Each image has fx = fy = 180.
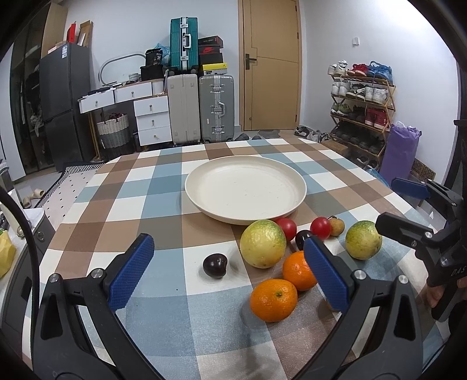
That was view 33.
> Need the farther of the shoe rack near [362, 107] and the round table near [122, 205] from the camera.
The shoe rack.
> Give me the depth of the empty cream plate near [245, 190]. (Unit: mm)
306 millimeters.
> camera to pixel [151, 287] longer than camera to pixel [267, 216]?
No.
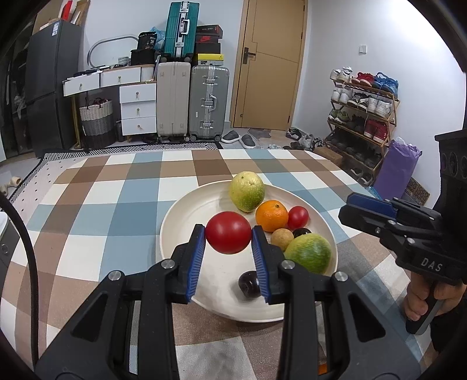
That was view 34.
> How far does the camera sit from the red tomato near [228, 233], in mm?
109 millimeters.
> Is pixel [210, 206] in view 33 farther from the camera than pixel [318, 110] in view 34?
No.
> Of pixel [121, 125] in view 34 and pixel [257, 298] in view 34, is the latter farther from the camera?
No.
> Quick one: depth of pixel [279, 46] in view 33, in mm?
1840 millimeters.
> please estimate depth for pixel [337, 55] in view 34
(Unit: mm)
1378 millimeters.
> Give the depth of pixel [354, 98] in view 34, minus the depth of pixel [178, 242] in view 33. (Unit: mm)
942 millimeters.
